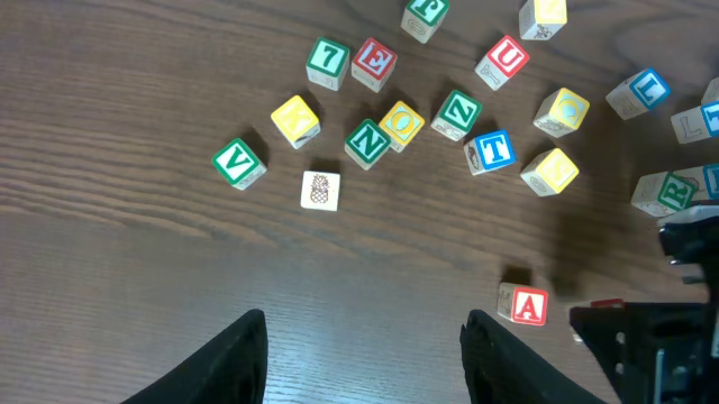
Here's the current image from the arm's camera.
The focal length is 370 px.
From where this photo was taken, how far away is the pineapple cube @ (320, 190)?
303 millimeters
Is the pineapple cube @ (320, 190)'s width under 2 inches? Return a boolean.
True
